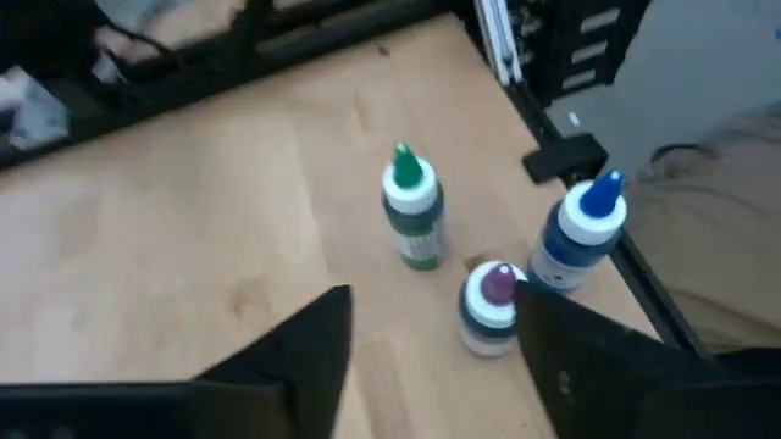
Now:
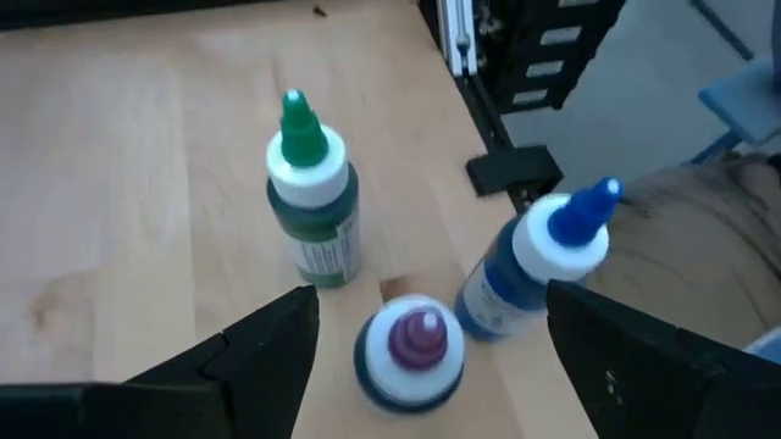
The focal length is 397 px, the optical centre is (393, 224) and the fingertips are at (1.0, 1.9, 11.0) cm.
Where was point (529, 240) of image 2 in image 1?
[568, 217]
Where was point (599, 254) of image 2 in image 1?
[620, 219]
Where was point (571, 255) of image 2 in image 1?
[601, 223]
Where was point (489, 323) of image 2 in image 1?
[553, 281]
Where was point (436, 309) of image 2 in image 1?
[509, 266]
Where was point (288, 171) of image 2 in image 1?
[398, 192]
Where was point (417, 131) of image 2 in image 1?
[478, 140]
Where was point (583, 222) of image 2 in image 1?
[604, 201]
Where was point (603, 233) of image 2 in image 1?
[620, 204]
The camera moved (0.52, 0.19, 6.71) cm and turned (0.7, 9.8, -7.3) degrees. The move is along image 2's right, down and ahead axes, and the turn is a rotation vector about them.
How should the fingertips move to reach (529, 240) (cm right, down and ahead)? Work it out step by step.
Match in image 1: (568, 217)
Lens distortion: small
Without the rotation = (568, 217) rotated by (-0.7, -9.8, 7.3) degrees = (491, 239)
Disparity in x = 491 - 529 = -38 px
Pixels from centre = 491 - 393 = 98 px
Depth = (focal length * move right - pixels from centre * move ahead) / disparity = (397 * 0.52 - 98 * 6.71) / (-38) = (206.44 - 657.58) / (-38) = -451.14 / (-38) = 11.9 cm
Right of the camera = (x - centre x) * depth / focal length = (529 - 393) * 11.9 / 397 = 4.1 cm
Down from the camera = (y - centre y) * depth / focal length = (240 - 224) * 11.9 / 397 = 0.5 cm
From the fingertips = (right, down, depth) - fingertips = (4.1, 0.5, 11.9) - (1.0, 1.9, 11.0) = (3.1, -1.4, 0.9) cm
Between the fingers? maybe
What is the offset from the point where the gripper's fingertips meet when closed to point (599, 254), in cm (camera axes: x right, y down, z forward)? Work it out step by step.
Match in image 1: (620, 219)
Lens distortion: small
Without the rotation = (620, 219) rotated by (-0.7, -9.8, 7.3) degrees = (536, 247)
Disparity in x = 536 - 599 = -63 px
Pixels from centre = 536 - 393 = 143 px
Depth = (focal length * move right - pixels from centre * move ahead) / disparity = (397 * 0.52 - 143 * 6.71) / (-63) = (206.44 - 959.53) / (-63) = -753.09 / (-63) = 12.0 cm
Right of the camera = (x - centre x) * depth / focal length = (599 - 393) * 12.0 / 397 = 6.2 cm
Down from the camera = (y - centre y) * depth / focal length = (254 - 224) * 12.0 / 397 = 0.9 cm
From the fingertips = (right, down, depth) - fingertips = (6.2, 0.9, 12.0) - (1.0, 1.9, 11.0) = (5.2, -1.0, 1.0) cm
Between the fingers? no
